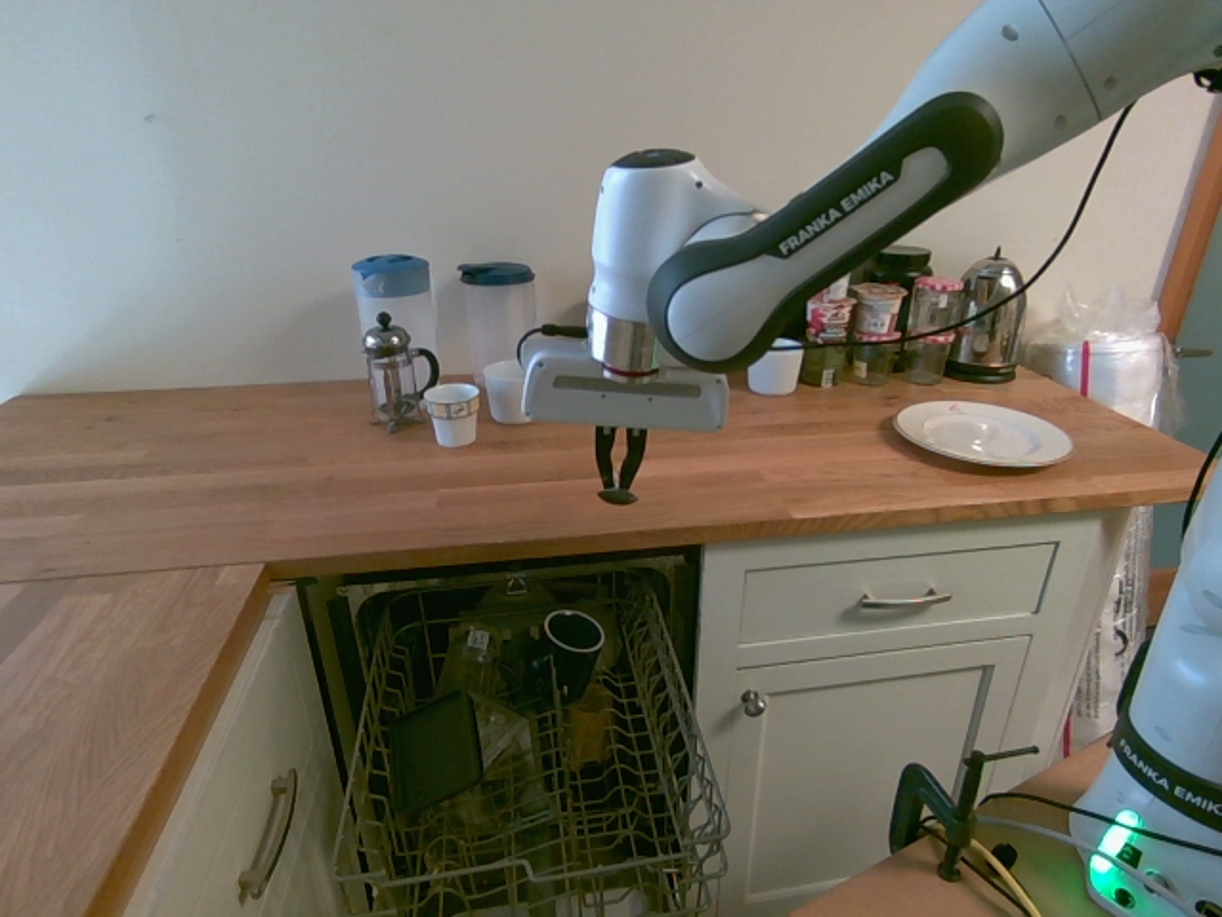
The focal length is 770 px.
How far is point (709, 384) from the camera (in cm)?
73.3
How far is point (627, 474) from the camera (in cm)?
80.7
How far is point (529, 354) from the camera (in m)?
0.73
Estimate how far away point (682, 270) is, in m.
0.55
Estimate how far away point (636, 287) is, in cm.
65.5
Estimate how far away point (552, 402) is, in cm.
74.7
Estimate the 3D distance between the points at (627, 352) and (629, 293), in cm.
5.5
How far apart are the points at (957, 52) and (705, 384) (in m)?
0.34
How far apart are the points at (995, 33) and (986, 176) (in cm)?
8.4
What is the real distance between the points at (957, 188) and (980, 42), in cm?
8.9
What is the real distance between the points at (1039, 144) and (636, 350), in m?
0.34
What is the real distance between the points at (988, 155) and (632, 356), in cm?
31.6
